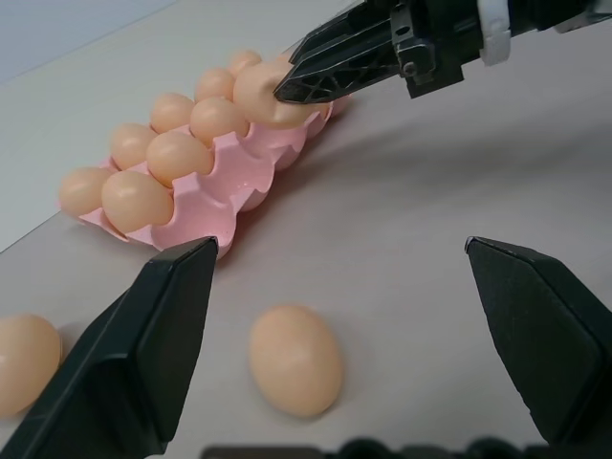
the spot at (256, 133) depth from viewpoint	27.9 cm.
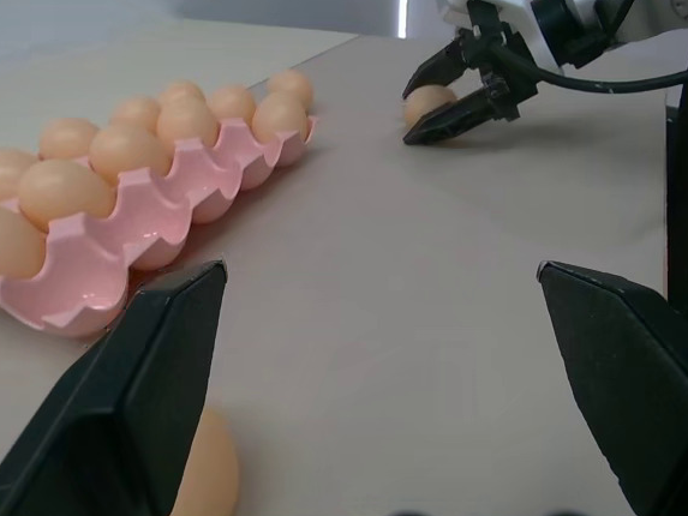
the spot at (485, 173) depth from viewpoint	32.5 cm.
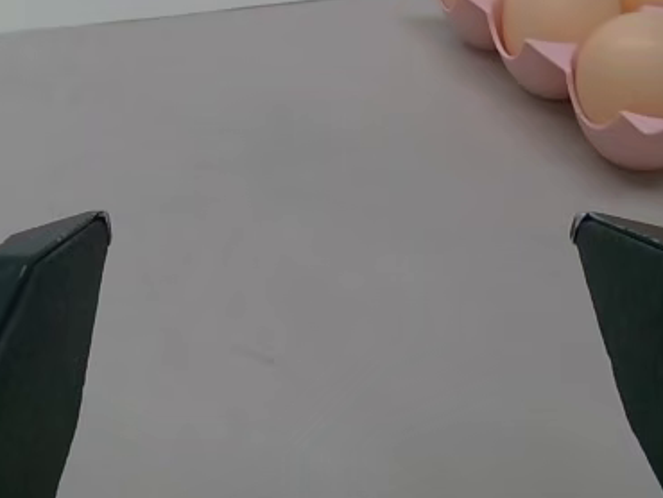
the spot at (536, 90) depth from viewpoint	25.3 cm.
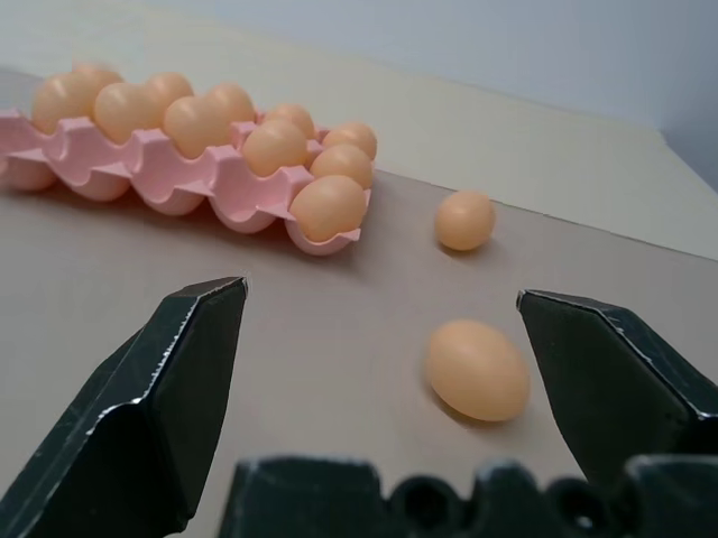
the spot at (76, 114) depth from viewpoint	28.3 cm.
